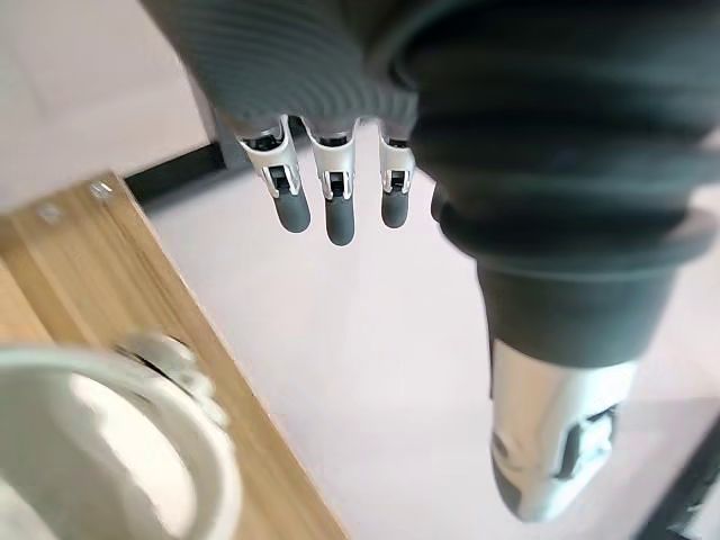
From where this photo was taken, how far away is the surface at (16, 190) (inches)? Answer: 7.6 inches
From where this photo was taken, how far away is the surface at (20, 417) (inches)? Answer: 4.5 inches
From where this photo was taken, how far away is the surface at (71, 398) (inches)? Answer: 4.7 inches
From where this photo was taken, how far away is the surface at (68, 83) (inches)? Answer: 8.6 inches
